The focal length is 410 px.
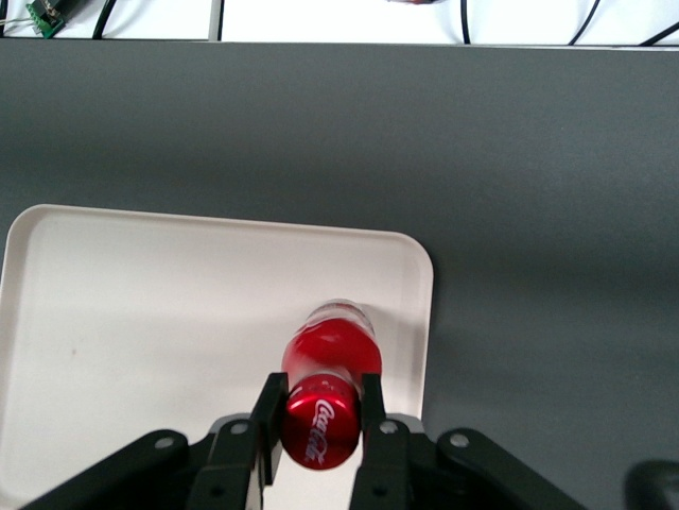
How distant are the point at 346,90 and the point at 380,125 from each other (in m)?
0.044

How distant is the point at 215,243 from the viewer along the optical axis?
35.7cm

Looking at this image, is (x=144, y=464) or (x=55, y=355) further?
(x=55, y=355)

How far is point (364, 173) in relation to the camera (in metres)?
0.349

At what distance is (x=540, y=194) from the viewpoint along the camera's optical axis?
335mm

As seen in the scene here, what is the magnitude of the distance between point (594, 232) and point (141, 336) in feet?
1.288

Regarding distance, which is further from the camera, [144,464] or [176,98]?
[176,98]

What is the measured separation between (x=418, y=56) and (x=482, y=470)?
344 mm

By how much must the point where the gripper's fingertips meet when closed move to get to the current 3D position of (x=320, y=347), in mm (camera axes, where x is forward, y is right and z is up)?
(26, -1, 12)

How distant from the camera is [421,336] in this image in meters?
0.332

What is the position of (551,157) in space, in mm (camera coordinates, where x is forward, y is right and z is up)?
(336, 171, 81)

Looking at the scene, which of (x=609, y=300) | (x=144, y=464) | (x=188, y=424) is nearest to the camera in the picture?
(x=144, y=464)

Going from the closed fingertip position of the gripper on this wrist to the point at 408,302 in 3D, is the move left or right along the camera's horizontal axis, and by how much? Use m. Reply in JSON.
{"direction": "right", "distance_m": 0.062}

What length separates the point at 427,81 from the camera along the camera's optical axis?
35.0 cm

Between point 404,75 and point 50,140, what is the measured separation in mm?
333

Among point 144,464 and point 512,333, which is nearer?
point 144,464

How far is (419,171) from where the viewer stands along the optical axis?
345mm

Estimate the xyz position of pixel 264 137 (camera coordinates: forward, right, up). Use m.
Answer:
(0.360, -0.070, 0.104)

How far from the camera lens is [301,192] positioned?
1.159ft

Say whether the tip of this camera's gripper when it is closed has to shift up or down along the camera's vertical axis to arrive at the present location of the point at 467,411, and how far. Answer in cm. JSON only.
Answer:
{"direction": "down", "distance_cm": 7.2}

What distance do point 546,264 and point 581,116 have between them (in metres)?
0.127

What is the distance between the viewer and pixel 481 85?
34.5cm

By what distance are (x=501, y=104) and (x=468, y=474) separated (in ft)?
1.065

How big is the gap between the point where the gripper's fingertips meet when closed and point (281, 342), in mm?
196

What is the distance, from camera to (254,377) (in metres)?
0.345

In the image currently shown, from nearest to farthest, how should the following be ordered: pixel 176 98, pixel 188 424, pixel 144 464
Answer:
pixel 144 464 < pixel 188 424 < pixel 176 98

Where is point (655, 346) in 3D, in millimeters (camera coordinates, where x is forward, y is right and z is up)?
(318, 244, -72)
